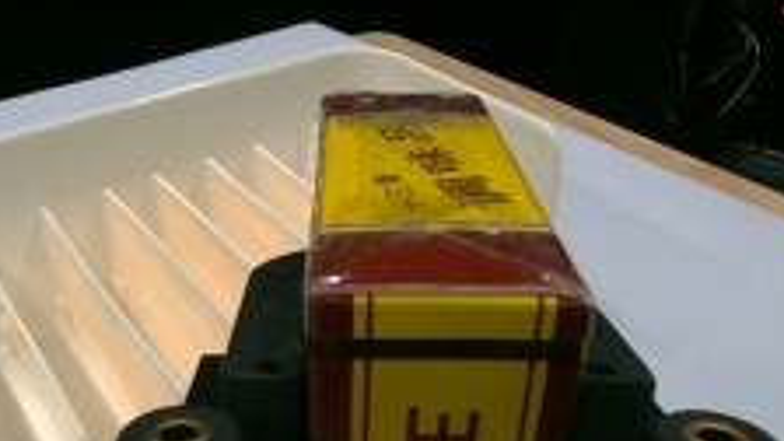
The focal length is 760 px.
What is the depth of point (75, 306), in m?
0.29
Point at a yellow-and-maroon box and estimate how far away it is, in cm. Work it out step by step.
Location: (439, 379)
Endpoints: (309, 402), (572, 402)
Size in pixels = 572 - 309 = 263 px
Physical size ≈ 2.5 cm
Depth = focal length · physical size / size in pixels = 760 · 2.5 / 263 = 7.2 cm
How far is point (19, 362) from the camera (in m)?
0.31
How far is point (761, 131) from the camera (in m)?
1.76
